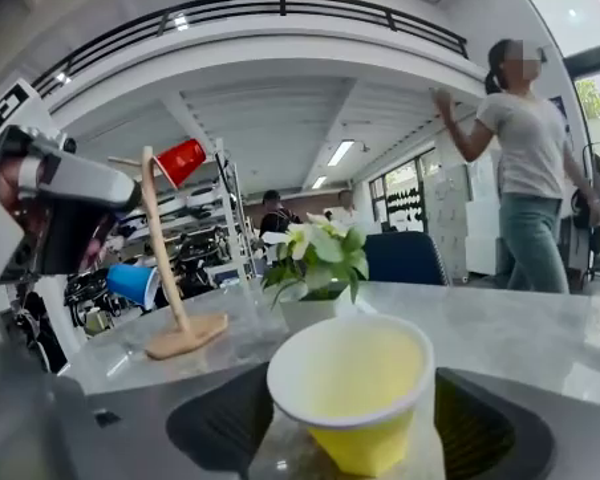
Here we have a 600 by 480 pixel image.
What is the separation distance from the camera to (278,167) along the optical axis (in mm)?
4768

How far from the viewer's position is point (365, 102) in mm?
2522

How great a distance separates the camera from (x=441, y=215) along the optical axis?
8.705 feet

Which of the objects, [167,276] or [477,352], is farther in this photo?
[167,276]

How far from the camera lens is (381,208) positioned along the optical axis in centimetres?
511.8

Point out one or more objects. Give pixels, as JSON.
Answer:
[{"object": "cup", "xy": [352, 391]}]

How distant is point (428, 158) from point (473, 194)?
5.940 ft

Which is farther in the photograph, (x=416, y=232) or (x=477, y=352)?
(x=416, y=232)

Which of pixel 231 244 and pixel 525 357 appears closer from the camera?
pixel 525 357

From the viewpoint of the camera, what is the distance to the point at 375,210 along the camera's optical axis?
17.237 feet

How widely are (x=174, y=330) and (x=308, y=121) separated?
10.993ft

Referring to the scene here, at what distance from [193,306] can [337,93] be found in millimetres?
2852

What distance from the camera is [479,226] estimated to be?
1.920 m

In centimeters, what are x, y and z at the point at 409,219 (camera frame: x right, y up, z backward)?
(258.4, 56.2, -431.6)

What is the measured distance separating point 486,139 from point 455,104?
298.9 centimetres

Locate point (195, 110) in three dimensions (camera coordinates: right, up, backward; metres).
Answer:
(-1.360, 1.614, -2.324)

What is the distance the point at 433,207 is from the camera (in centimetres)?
281.3

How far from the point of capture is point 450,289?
265mm
